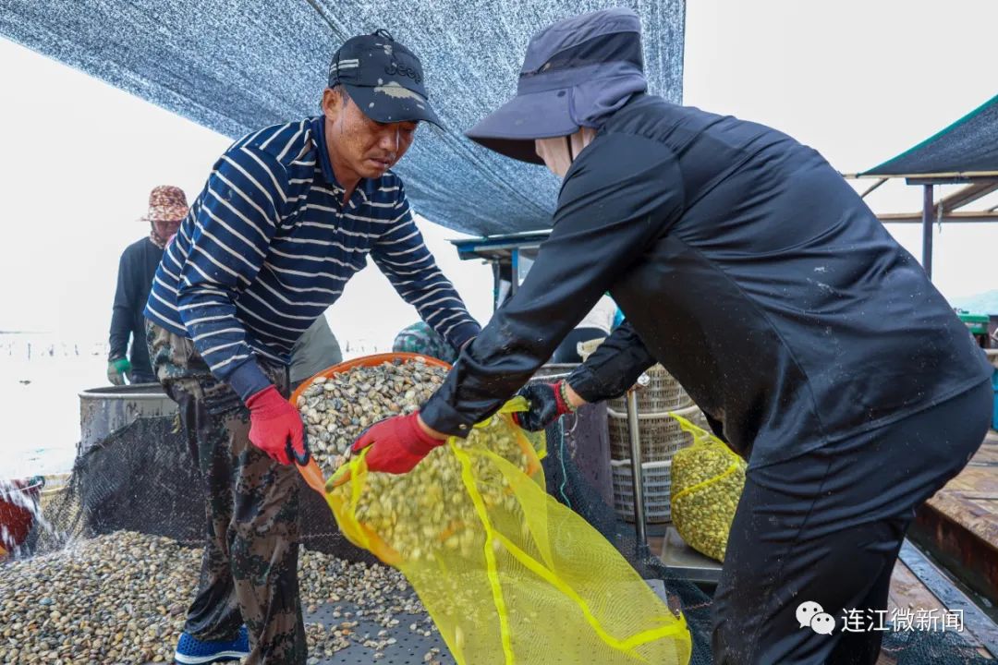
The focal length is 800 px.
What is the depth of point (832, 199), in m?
1.236
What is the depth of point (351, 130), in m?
1.670
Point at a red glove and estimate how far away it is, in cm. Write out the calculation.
Position in the image: (396, 443)
Edge pixels: (353, 452), (444, 439)
Size in pixels = sqrt((444 - 353)**2 + (452 - 439)**2) = 92 px
True size ~ 16.6 cm
Distance = focal length * true size / size in pixels = 800 * 16.6 / 92 = 144.3 cm
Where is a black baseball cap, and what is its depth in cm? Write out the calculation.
Position in the image: (383, 78)
Edge pixels: (340, 46), (439, 126)
Size in pixels = sqrt((439 - 340)**2 + (126 - 46)**2) = 127 px
True size ~ 26.4 cm
Distance = focal length * true size / size in pixels = 800 * 26.4 / 127 = 166.3 cm
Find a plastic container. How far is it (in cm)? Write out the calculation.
Position in the image: (366, 362)
Edge pixels: (295, 390), (448, 364)
Size in pixels = sqrt((448 - 295)**2 + (390 - 364)**2) = 155 px
True size ~ 36.6 cm
Distance = focal length * true size / size in pixels = 800 * 36.6 / 155 = 188.9 cm
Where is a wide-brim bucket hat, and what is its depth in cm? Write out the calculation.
Position in the image: (566, 82)
Edge pixels: (489, 148), (638, 22)
Size in pixels = sqrt((638 - 489)**2 + (148 - 22)**2) = 195 px
True size ~ 32.7 cm
Distance = focal length * true size / size in pixels = 800 * 32.7 / 195 = 134.2 cm
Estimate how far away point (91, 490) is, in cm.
285.6
